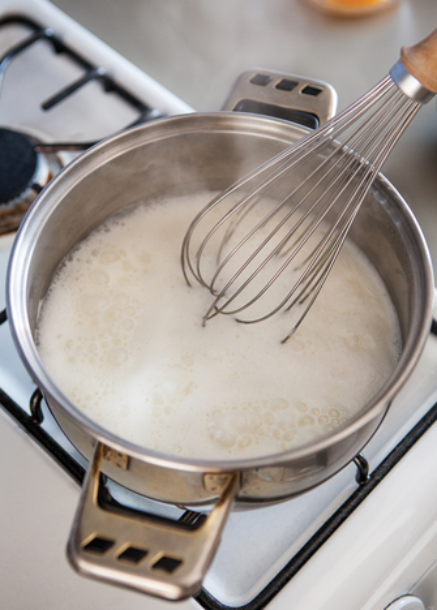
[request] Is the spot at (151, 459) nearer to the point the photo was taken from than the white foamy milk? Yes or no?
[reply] Yes
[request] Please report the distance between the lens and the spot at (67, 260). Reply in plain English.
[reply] Close to 511 mm.
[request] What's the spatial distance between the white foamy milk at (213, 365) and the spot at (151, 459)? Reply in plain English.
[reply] Approximately 112 mm.
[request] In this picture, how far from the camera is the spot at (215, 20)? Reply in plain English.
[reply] Around 661 mm.
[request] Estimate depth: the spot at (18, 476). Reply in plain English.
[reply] Depth: 458 mm.
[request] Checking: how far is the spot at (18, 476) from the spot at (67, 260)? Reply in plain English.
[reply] Roughly 129 mm in a straight line.
